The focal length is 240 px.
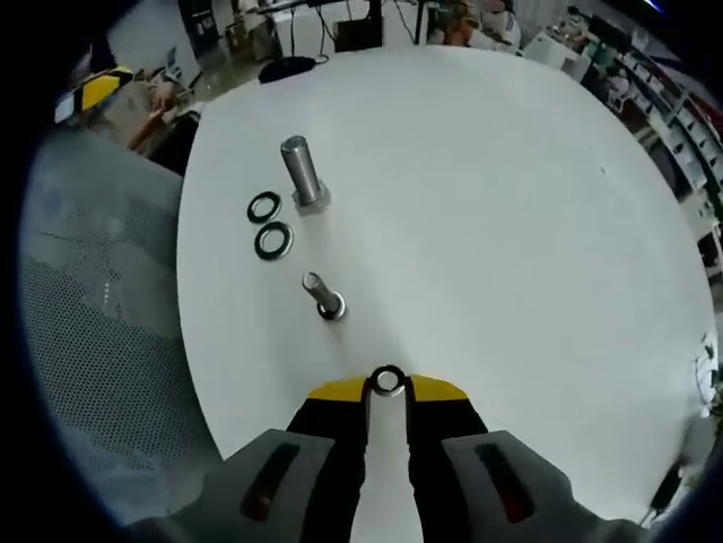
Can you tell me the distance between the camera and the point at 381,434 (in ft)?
0.462

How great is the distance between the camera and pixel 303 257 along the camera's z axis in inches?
7.35

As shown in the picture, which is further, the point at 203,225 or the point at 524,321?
the point at 203,225

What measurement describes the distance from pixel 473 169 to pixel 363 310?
0.185 m

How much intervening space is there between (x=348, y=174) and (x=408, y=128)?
103mm

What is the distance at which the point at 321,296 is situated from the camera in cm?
12.7

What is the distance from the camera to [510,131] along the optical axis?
25.6 centimetres

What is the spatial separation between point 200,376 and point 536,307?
0.970 ft

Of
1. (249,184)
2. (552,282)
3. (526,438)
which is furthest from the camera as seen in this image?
(249,184)

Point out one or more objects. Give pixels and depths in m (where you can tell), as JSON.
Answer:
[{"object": "white table", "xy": [508, 204], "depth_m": 0.208}, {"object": "small dark washer", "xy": [388, 380]}, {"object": "thicker bolt", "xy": [301, 172], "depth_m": 0.159}, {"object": "thin threaded stud", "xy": [322, 294], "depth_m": 0.123}, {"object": "grey mesh chair", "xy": [90, 373]}]

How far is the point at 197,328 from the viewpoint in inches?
6.44

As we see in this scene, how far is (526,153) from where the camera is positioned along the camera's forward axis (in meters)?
0.241

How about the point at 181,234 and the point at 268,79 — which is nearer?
the point at 181,234

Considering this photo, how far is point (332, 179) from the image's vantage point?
0.215 metres

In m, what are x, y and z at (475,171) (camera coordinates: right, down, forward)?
(0.103, -0.106, 0.222)

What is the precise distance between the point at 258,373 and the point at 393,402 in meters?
0.103

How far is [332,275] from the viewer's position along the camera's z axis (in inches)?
7.15

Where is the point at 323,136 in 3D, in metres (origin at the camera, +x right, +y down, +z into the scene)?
(-0.062, -0.157, 0.240)
